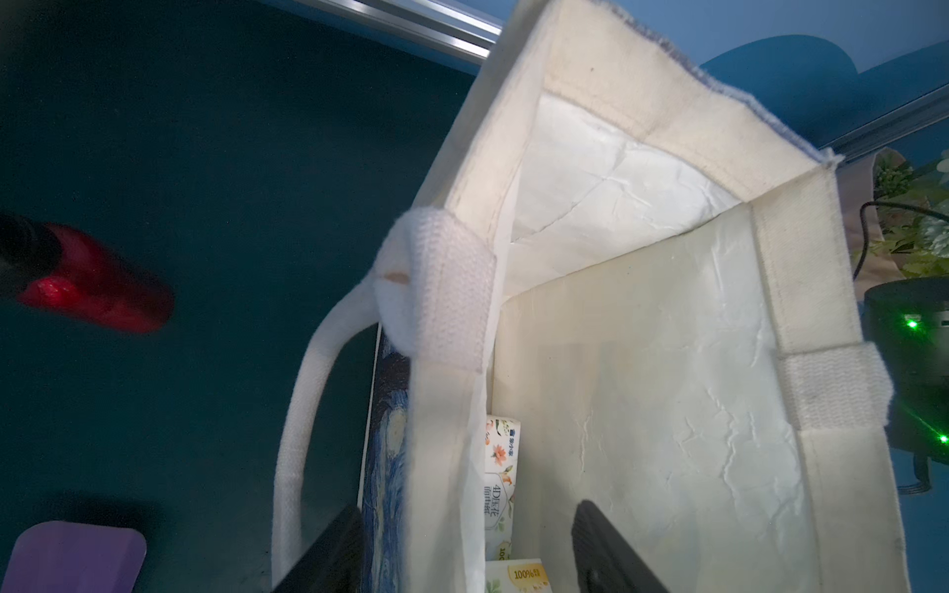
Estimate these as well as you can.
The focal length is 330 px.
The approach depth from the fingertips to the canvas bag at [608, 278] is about 172 millimetres.
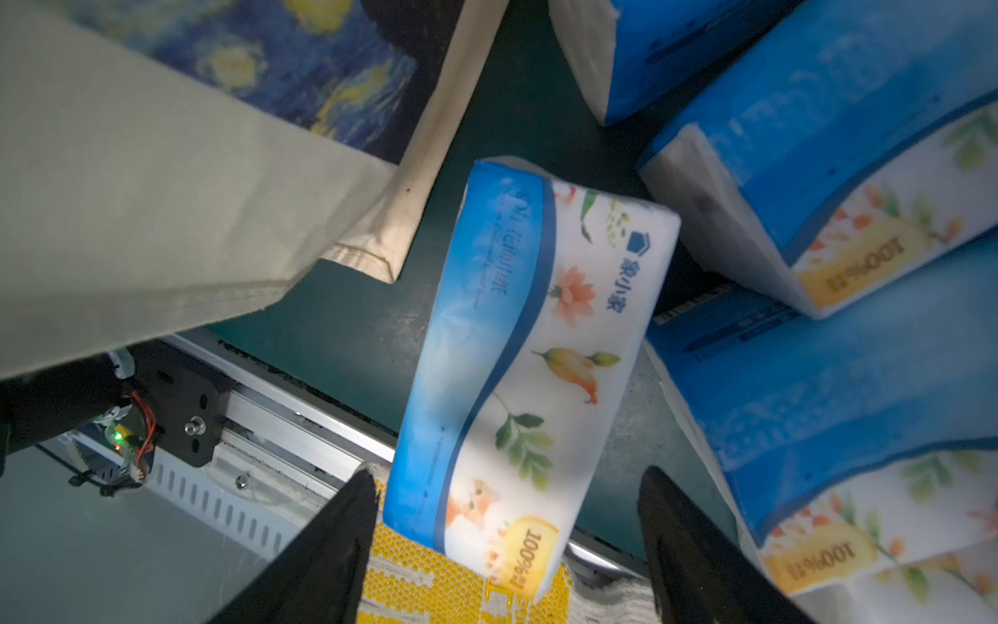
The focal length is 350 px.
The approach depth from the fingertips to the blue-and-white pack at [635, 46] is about 74 millimetres.
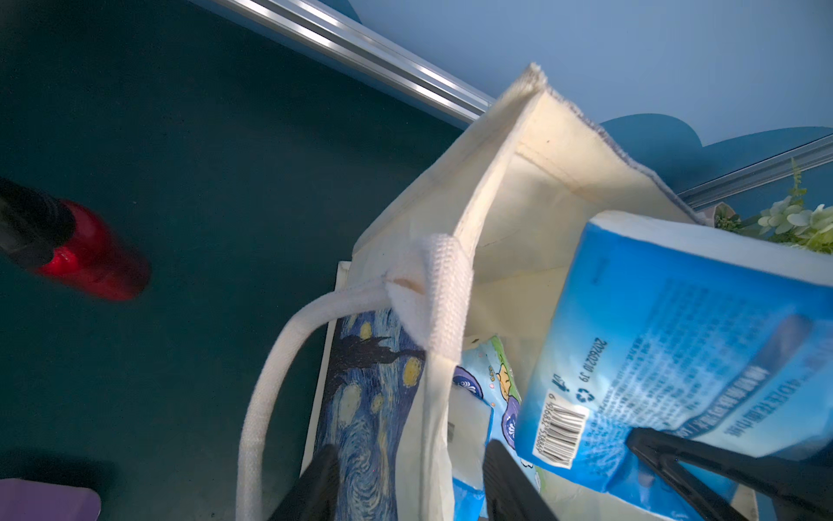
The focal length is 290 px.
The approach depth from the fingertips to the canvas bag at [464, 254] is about 30 millimetres.
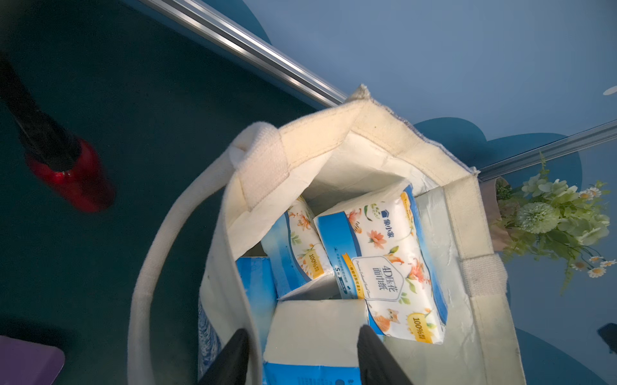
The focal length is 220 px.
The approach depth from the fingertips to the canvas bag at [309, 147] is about 89 millimetres.
